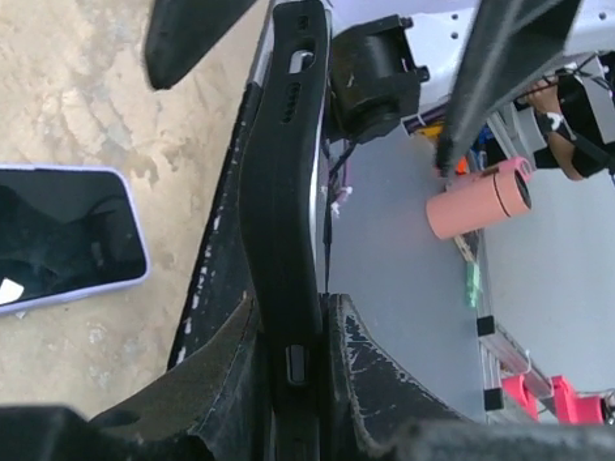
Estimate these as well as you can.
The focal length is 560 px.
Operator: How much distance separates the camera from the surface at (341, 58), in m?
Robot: That's 0.453m.
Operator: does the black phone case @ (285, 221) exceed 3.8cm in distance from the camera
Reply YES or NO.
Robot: YES
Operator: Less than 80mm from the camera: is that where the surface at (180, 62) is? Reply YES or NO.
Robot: NO
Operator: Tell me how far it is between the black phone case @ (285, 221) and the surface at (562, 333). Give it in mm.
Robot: My estimate is 2797mm.
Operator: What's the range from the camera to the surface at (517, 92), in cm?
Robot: Maybe 16.5cm.
